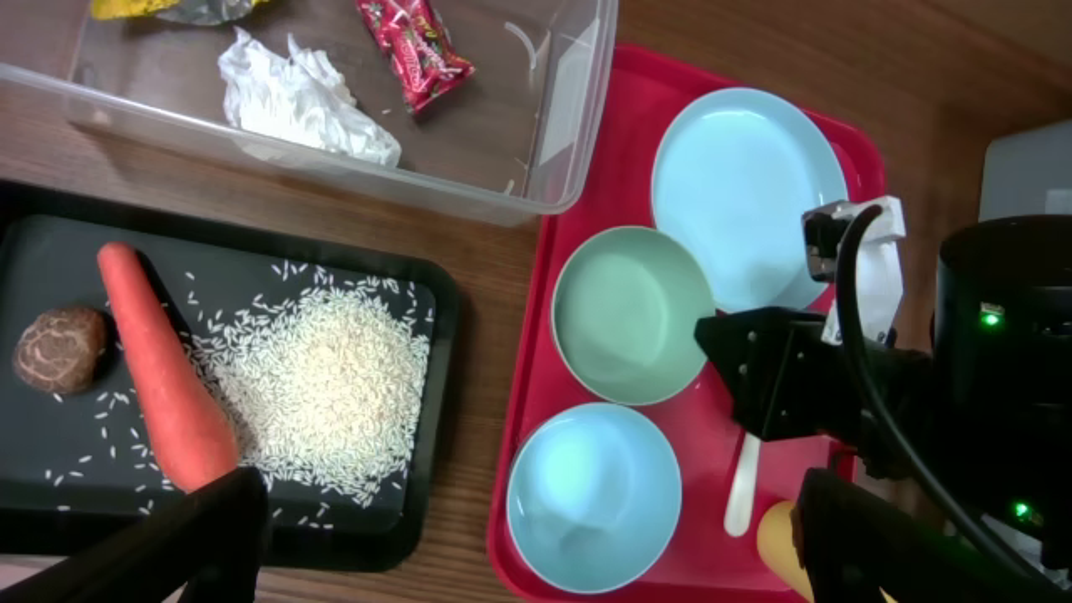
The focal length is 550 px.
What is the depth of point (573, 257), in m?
0.364
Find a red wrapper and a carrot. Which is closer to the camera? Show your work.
Red wrapper: pixel (404, 24), depth ≈ 35.1 cm
Carrot: pixel (191, 436), depth ≈ 29.3 cm
Depths: 29.3 < 35.1
Answer: carrot
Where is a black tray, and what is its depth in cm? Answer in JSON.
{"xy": [57, 225], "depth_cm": 31.2}
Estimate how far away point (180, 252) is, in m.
0.329
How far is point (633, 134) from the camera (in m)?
0.422
